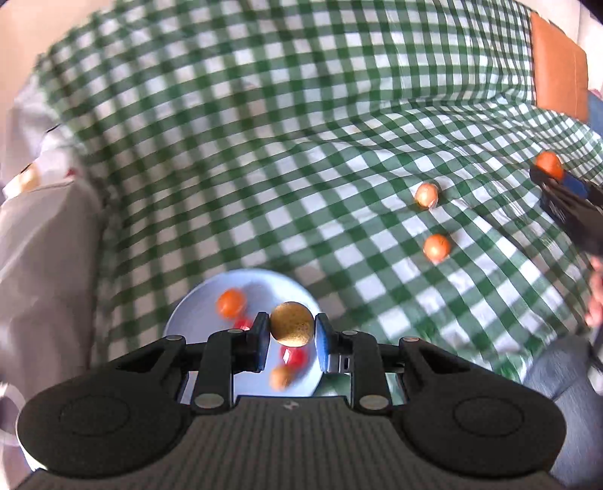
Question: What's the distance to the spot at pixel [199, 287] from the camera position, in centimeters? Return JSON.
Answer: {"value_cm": 35.1}

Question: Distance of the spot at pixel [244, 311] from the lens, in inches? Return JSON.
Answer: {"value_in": 13.4}

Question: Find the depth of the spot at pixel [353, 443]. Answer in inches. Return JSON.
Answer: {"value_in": 1.8}

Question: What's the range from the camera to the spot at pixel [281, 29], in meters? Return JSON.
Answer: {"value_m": 0.429}

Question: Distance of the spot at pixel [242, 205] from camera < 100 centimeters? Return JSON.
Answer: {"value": true}

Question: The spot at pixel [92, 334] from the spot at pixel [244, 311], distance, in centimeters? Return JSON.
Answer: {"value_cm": 23.5}

